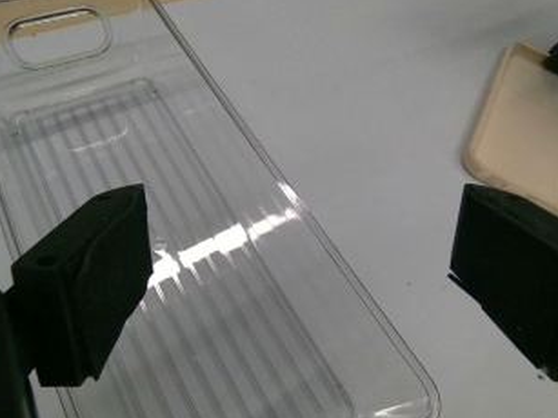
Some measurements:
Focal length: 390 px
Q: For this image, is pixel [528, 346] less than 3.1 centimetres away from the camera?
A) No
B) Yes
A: A
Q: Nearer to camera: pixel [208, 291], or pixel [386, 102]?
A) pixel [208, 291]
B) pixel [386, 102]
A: A
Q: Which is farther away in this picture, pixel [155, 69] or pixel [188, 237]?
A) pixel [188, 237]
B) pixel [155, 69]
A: B
